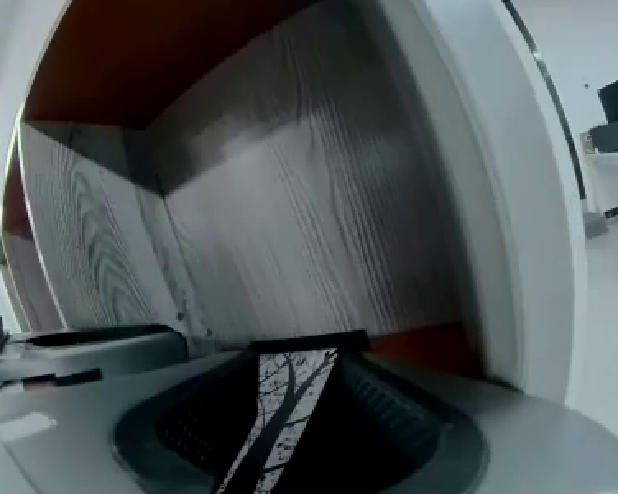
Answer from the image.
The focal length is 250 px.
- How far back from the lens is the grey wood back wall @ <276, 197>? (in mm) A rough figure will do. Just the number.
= 192
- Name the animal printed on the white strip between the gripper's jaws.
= The white strip shows a dark, branching tree pattern, not an animal.
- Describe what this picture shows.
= A wide-angle view from a gripper shows a cabinet or shelf compartment with grey wood-grain panels and reddish-brown surfaces, with a patterned strip at the gripper and a white area to the right.
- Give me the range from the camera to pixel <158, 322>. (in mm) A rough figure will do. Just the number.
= 204
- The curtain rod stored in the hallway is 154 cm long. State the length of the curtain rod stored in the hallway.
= The curtain rod is 154 cm long.
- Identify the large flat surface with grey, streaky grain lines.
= It is a grey wood-grain panel inside the compartment.
